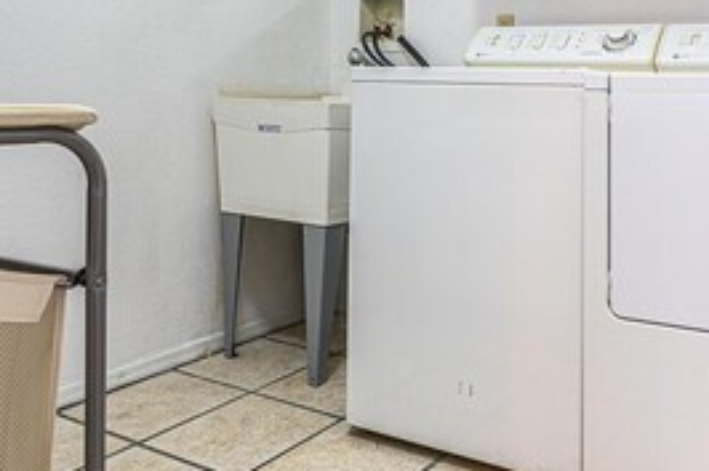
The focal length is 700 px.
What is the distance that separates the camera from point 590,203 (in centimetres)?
147

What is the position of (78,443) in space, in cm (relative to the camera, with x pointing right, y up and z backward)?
(-66, -50, -216)

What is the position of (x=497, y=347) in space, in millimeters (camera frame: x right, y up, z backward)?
(348, -261, -1687)

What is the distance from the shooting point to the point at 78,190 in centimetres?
223

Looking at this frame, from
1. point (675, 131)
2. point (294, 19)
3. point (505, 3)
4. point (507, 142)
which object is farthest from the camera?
point (294, 19)

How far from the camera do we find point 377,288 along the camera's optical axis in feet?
6.27

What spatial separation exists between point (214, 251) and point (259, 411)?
0.61 metres

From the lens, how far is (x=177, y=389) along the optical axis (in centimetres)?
240

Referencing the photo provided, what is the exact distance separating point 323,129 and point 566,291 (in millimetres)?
974

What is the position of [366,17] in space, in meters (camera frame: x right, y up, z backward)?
(0.05, 0.86, -2.73)

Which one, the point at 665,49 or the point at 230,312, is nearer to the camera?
the point at 665,49

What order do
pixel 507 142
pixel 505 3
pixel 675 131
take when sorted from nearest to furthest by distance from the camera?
pixel 675 131 → pixel 507 142 → pixel 505 3

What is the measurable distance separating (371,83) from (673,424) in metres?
1.10

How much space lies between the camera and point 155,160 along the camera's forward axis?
2.39 metres

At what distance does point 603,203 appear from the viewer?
1445mm

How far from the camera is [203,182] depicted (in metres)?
2.53

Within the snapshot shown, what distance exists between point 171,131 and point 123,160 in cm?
18

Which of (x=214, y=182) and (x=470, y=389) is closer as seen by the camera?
(x=470, y=389)

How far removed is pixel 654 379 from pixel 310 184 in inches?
47.5

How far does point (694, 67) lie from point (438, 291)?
855 millimetres

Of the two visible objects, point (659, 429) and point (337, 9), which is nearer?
point (659, 429)

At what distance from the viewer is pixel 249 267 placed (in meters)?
2.74

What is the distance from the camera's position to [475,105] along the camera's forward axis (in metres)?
1.64
